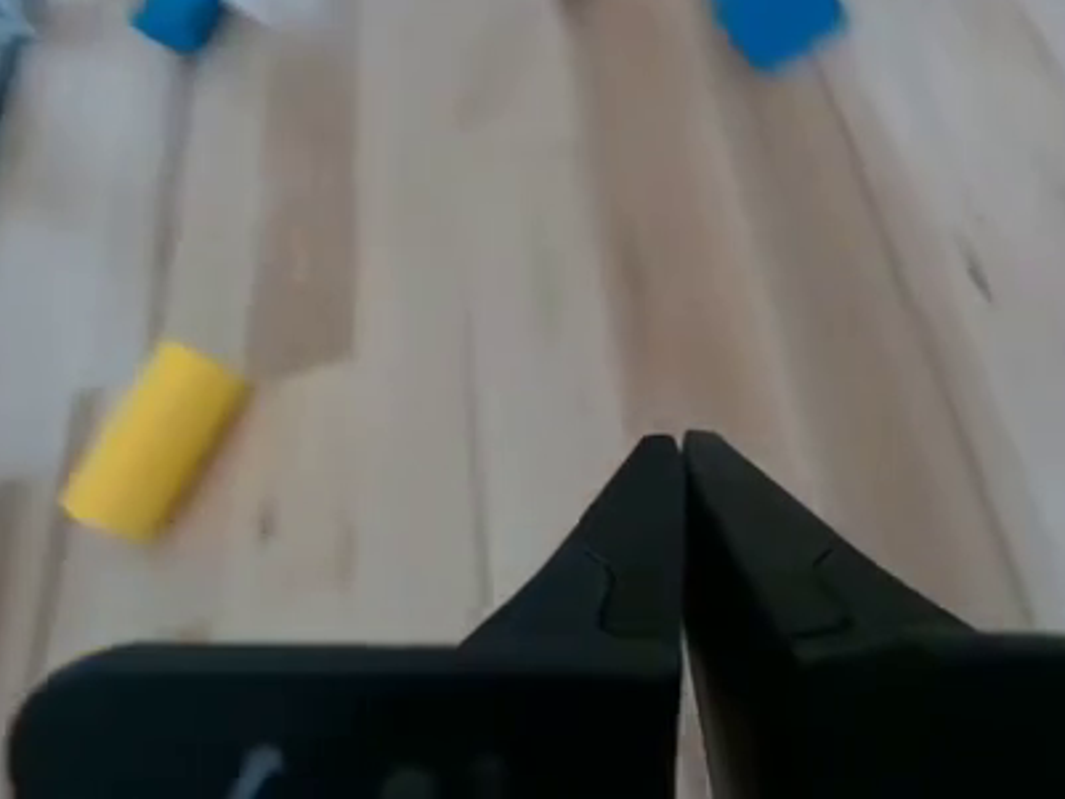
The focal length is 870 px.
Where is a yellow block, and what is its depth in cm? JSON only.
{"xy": [158, 441], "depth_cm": 27.2}
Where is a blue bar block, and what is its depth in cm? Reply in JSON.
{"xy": [776, 3], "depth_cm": 25.7}
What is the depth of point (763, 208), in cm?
24.0
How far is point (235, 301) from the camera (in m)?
0.320
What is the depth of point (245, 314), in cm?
31.5
